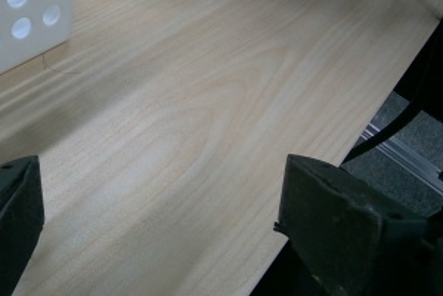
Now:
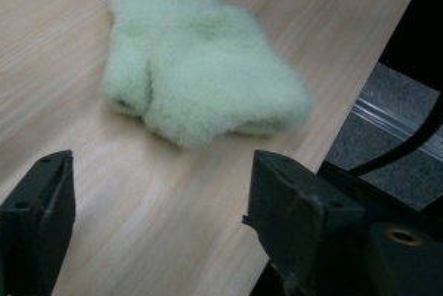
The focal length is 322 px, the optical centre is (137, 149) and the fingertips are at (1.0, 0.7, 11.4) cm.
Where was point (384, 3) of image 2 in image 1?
[414, 23]
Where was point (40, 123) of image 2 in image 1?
[111, 83]
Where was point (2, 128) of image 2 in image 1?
[78, 81]
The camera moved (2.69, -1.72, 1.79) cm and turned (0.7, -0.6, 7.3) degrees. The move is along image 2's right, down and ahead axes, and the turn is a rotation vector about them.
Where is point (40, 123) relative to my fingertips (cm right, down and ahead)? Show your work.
In image 1: (111, 83)
Lens distortion: small
With the camera's turn undone = (111, 83) rotated by (-0.7, 0.6, -7.3) degrees = (107, 91)
Parallax in x = 107 - 40 = 67 px
Pixels from centre = 107 - 137 = -30 px
Depth = (focal length * move right - pixels from centre * move ahead) / parallax = (322 * 2.69 - (-30) * 1.79) / 67 = (866.18 - (-53.7)) / 67 = 919.88 / 67 = 13.7 cm
Right of the camera = (x - centre x) * depth / focal length = (40 - 137) * 13.7 / 322 = -4.1 cm
Down from the camera = (y - centre y) * depth / focal length = (123 - 149) * 13.7 / 322 = -1.1 cm
Offset = (right, down, depth) - fingertips = (-4.1, -1.1, 13.7) - (1.0, 0.7, 11.4) = (-5.1, -1.8, 2.3) cm
Between the fingers? no
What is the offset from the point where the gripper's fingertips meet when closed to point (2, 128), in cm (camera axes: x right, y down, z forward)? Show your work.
In image 1: (78, 81)
Lens distortion: small
With the camera's turn undone = (78, 81) rotated by (-0.7, 0.6, -7.3) degrees = (74, 93)
Parallax in x = 74 - 2 = 72 px
Pixels from centre = 74 - 137 = -63 px
Depth = (focal length * move right - pixels from centre * move ahead) / parallax = (322 * 2.69 - (-63) * 1.79) / 72 = (866.18 - (-112.77)) / 72 = 978.95 / 72 = 13.6 cm
Right of the camera = (x - centre x) * depth / focal length = (2 - 137) * 13.6 / 322 = -5.7 cm
Down from the camera = (y - centre y) * depth / focal length = (128 - 149) * 13.6 / 322 = -0.9 cm
Offset = (right, down, depth) - fingertips = (-5.7, -0.9, 13.6) - (1.0, 0.7, 11.4) = (-6.7, -1.6, 2.2) cm
Between the fingers? no
